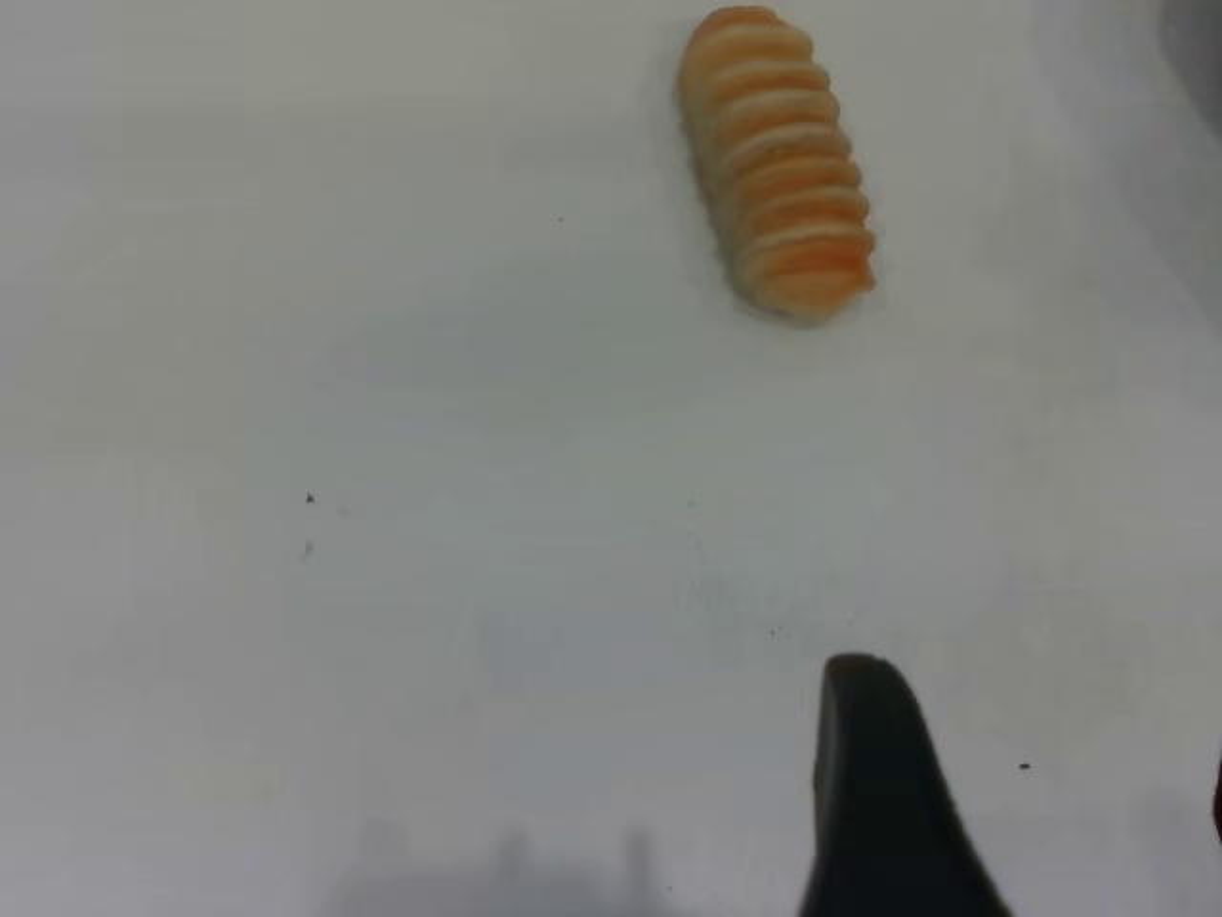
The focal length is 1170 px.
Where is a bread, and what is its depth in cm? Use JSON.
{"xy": [779, 161], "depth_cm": 49.1}
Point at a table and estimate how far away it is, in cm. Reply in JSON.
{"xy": [382, 478], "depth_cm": 48.0}
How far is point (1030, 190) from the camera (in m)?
0.540
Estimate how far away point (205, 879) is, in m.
0.429
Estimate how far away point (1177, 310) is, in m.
0.524
